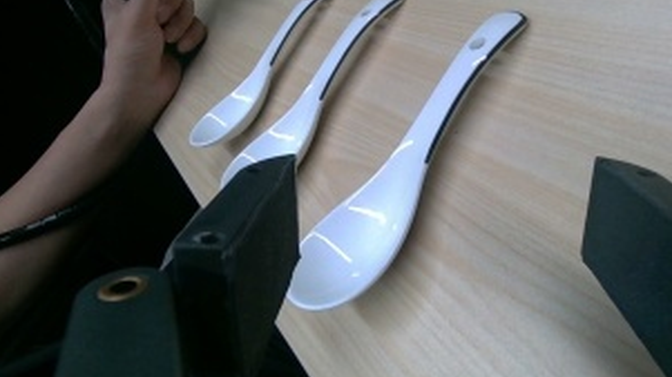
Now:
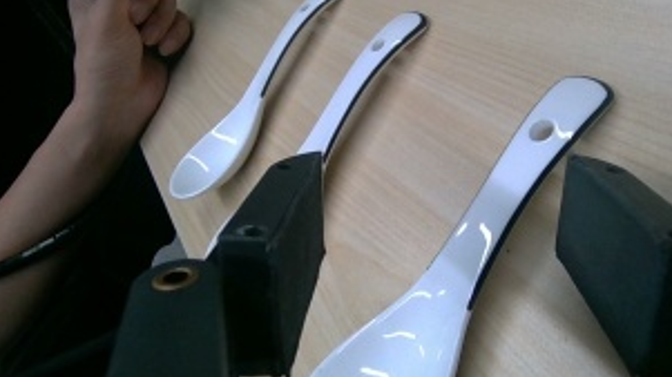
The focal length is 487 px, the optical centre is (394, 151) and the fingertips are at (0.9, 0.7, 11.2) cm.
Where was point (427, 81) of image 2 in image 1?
[402, 36]
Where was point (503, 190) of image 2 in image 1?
[448, 85]
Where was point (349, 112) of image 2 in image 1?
[340, 65]
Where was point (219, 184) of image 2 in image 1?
[229, 138]
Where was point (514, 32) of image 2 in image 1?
out of view
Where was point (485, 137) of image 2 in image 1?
[442, 64]
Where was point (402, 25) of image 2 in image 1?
out of view
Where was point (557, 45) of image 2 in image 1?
out of view
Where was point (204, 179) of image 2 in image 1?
[219, 131]
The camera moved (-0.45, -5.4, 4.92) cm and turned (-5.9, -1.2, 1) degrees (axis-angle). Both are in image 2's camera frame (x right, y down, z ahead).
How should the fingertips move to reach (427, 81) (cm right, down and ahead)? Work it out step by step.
In image 1: (402, 36)
Lens distortion: small
Without the rotation = (402, 36) rotated by (5.9, 1.2, -1) degrees = (410, -19)
Disparity in y = -19 - 81 = -100 px
Pixels from centre = -19 - 151 = -170 px
Depth = (focal length · move down - pixels from centre · move ahead) / disparity = (487 · (-5.4) - (-170) · 4.92) / (-100) = (-2629.8 - (-836.4)) / (-100) = -1793.4 / (-100) = 17.9 cm
Right of the camera = (x - centre x) · depth / focal length = (427 - 394) · 17.9 / 487 = 1.2 cm
Down from the camera = (y - centre y) · depth / focal length = (81 - 151) · 17.9 / 487 = -2.6 cm
From the fingertips = (right, down, depth) - fingertips = (1.2, -2.6, 17.9) - (0.9, 0.7, 11.2) = (0.3, -3.3, 6.7) cm
Would closing now pinch that exact spot? no
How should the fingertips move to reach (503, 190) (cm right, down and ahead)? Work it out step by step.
In image 1: (448, 85)
Lens distortion: small
Without the rotation = (448, 85) rotated by (5.9, 1.2, -1) degrees = (458, 32)
Disparity in y = 32 - 190 = -158 px
Pixels from centre = 32 - 151 = -119 px
Depth = (focal length · move down - pixels from centre · move ahead) / disparity = (487 · (-5.4) - (-119) · 4.92) / (-158) = (-2629.8 - (-585.48)) / (-158) = -2044.32 / (-158) = 12.9 cm
Right of the camera = (x - centre x) · depth / focal length = (503 - 394) · 12.9 / 487 = 2.9 cm
Down from the camera = (y - centre y) · depth / focal length = (190 - 151) · 12.9 / 487 = 1.0 cm
From the fingertips = (right, down, depth) - fingertips = (2.9, 1.0, 12.9) - (0.9, 0.7, 11.2) = (2.0, 0.3, 1.7) cm
Would closing now pinch that exact spot? maybe
